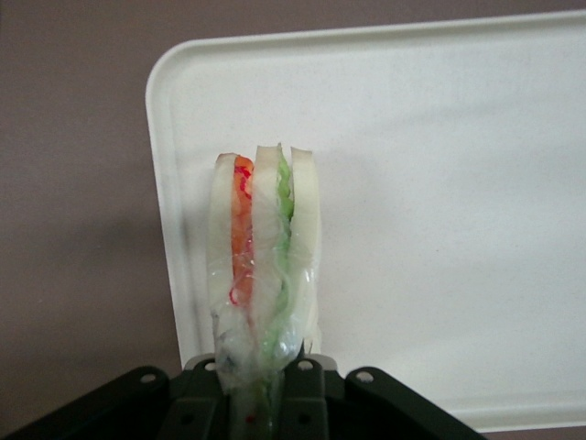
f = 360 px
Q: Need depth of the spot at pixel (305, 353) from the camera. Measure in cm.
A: 13.2 cm
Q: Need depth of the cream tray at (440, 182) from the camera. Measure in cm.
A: 23.0 cm
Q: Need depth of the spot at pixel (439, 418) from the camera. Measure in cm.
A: 9.2 cm
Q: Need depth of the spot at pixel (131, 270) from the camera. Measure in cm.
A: 24.0 cm
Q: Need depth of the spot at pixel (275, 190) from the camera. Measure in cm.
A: 14.9 cm
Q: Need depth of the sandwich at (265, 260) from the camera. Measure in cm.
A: 13.0 cm
